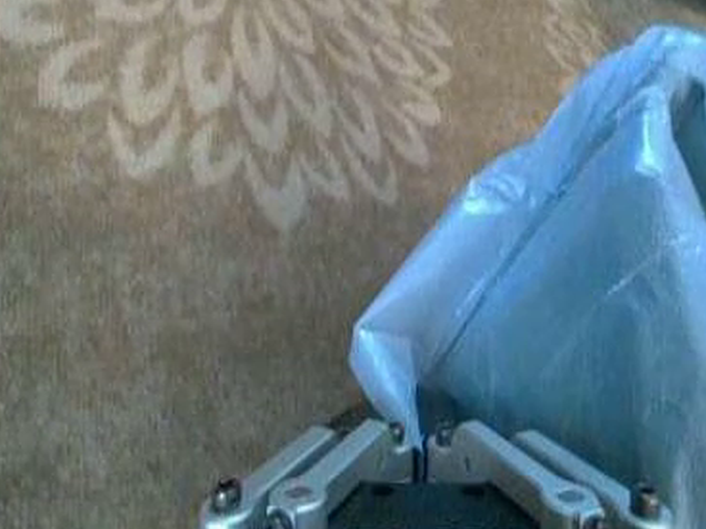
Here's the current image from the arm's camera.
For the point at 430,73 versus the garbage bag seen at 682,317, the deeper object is the point at 430,73.
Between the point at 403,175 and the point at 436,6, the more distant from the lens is the point at 436,6.
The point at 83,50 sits 41 cm from the camera.
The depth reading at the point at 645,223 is 16 cm.
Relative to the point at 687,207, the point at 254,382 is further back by 22 cm.
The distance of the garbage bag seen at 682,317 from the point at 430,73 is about 46 cm.
